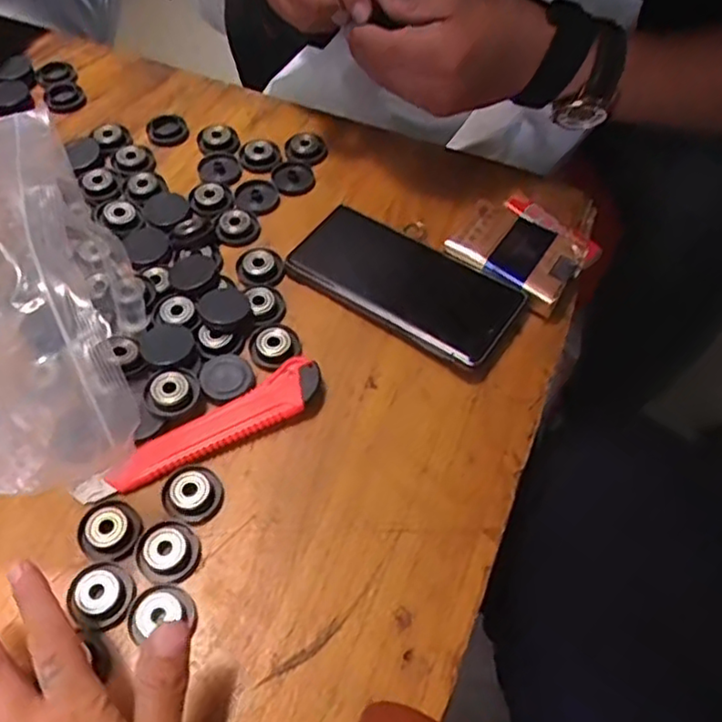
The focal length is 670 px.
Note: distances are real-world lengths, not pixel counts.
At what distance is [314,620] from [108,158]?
0.402m

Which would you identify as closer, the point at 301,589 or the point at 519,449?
the point at 301,589

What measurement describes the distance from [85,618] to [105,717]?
0.270ft

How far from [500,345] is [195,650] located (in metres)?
0.261

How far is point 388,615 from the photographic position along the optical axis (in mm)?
353

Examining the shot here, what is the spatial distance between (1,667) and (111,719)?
0.057 meters

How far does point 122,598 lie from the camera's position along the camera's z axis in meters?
0.349

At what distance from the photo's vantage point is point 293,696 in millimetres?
330

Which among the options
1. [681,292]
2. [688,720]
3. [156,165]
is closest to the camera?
[688,720]

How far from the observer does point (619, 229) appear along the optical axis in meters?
0.873

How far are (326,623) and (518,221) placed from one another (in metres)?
0.318

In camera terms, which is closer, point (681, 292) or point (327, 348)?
point (327, 348)

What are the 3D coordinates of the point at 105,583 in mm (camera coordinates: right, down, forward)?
(-133, 116, 349)

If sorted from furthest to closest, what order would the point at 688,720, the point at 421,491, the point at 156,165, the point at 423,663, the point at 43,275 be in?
the point at 156,165 > the point at 688,720 > the point at 421,491 > the point at 423,663 > the point at 43,275

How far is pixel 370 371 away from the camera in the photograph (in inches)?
17.20

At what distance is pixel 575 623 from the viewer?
46.7cm

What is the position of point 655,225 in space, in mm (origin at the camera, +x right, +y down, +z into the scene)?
(352, -161, 799)

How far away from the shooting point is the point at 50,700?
275 mm

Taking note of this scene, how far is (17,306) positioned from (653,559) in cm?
38.4

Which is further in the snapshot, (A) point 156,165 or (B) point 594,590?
(A) point 156,165

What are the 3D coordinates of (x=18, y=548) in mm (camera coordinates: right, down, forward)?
(-187, 102, 366)

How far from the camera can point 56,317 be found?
303 millimetres

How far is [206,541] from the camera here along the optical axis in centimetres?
37.2
